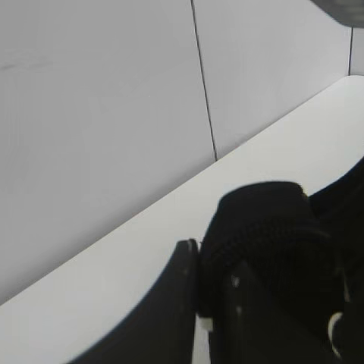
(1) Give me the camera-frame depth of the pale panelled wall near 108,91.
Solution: Approx. 44.3 centimetres
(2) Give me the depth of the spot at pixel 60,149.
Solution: Approx. 43.1 centimetres
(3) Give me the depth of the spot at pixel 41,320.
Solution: Approx. 39.8 centimetres
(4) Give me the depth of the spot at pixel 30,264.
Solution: Approx. 45.7 centimetres
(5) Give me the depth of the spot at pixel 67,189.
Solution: Approx. 45.3 centimetres
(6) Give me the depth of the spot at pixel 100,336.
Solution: Approx. 36.8 centimetres
